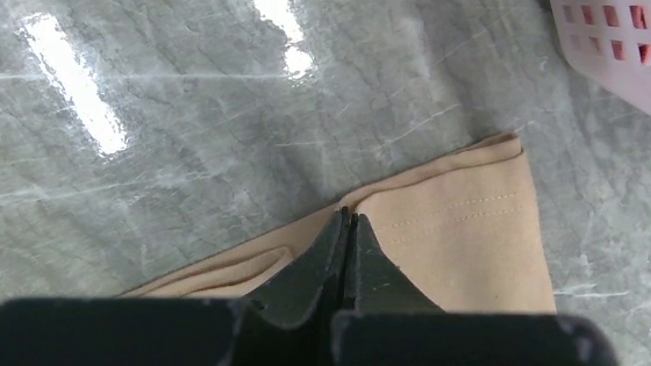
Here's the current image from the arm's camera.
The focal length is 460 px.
How far are you from the tan cloth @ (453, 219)? Measure from the fingertips. A rough figure will do.
0.05 meters
